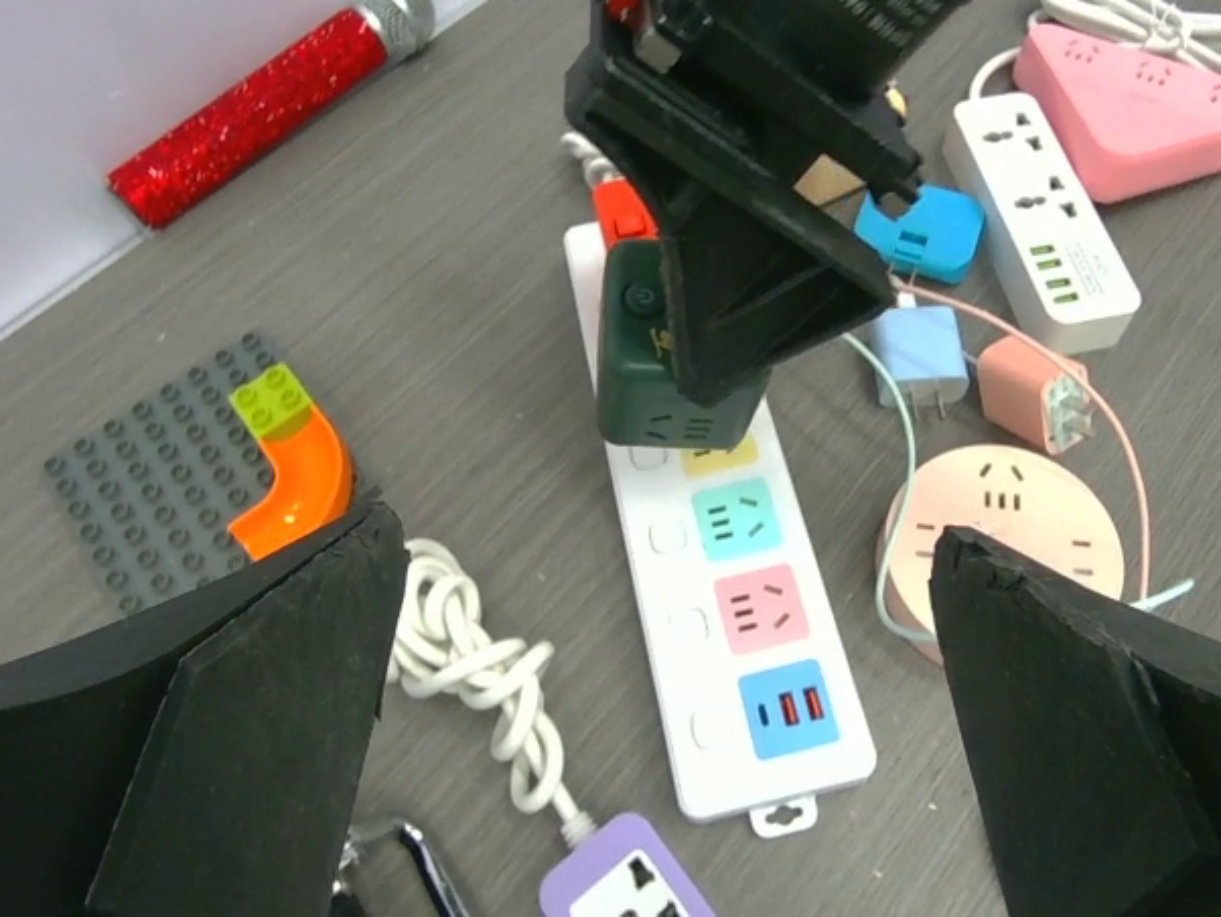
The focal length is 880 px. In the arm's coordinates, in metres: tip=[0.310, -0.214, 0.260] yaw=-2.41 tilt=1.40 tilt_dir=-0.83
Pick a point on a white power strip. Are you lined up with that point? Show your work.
White power strip: at (767, 739)
Where the gripper would land, going straight down: (718, 767)
Offset right in the image ≈ 0.019 m
Offset up in the image ≈ 0.010 m
Image right, in the arm's axes = (cos(yaw), sin(yaw)) = (cos(-2.41), sin(-2.41)) = (-0.744, -0.668)
Image up, in the arm's axes = (-sin(yaw), cos(yaw)) = (0.668, -0.744)
Move = offset right × image right + offset up × image up = 0.019 × (-0.744, -0.668) + 0.010 × (0.668, -0.744) = (-0.007, -0.020) m
Target = tip + move = (0.310, -0.214) + (-0.007, -0.020) = (0.303, -0.234) m
Length of the move = √((-0.007)² + (-0.020)²) = 0.021 m
Lined up (within 0.02 m)? 0.021 ≥ 0.02, so no
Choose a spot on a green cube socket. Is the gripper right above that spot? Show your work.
Green cube socket: at (648, 418)
Where the gripper would land, going straight down: (718, 767)
Offset right in the image ≈ -0.019 m
Offset up in the image ≈ 0.100 m
Image right, in the arm's axes = (cos(yaw), sin(yaw)) = (cos(-2.41), sin(-2.41)) = (-0.744, -0.668)
Image up, in the arm's axes = (-sin(yaw), cos(yaw)) = (0.668, -0.744)
Move = offset right × image right + offset up × image up = -0.019 × (-0.744, -0.668) + 0.100 × (0.668, -0.744) = (0.081, -0.062) m
Target = tip + move = (0.310, -0.214) + (0.081, -0.062) = (0.391, -0.276) m
Length of the move = √(0.081² + (-0.062)²) = 0.102 m
Lined up (within 0.02 m)? 0.102 ≥ 0.02, so no
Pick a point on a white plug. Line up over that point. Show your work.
White plug: at (1071, 293)
Where the gripper would land, going straight down: (718, 767)
Offset right in the image ≈ 0.181 m
Offset up in the image ≈ 0.221 m
Image right, in the arm's axes = (cos(yaw), sin(yaw)) = (cos(-2.41), sin(-2.41)) = (-0.744, -0.668)
Image up, in the arm's axes = (-sin(yaw), cos(yaw)) = (0.668, -0.744)
Move = offset right × image right + offset up × image up = 0.181 × (-0.744, -0.668) + 0.221 × (0.668, -0.744) = (0.013, -0.285) m
Target = tip + move = (0.310, -0.214) + (0.013, -0.285) = (0.323, -0.499) m
Length of the move = √(0.013² + (-0.285)²) = 0.285 m
Lined up already (within 0.02 m)? 0.285 ≥ 0.02, so no
